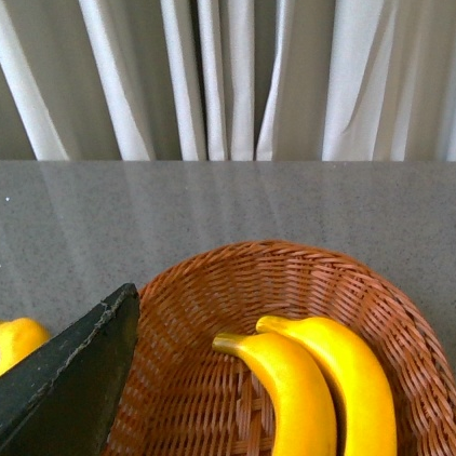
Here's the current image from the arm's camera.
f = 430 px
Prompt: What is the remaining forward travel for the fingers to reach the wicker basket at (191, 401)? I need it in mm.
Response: 124 millimeters.

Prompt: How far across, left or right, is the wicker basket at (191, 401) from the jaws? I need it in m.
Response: Left 0.075 meters.

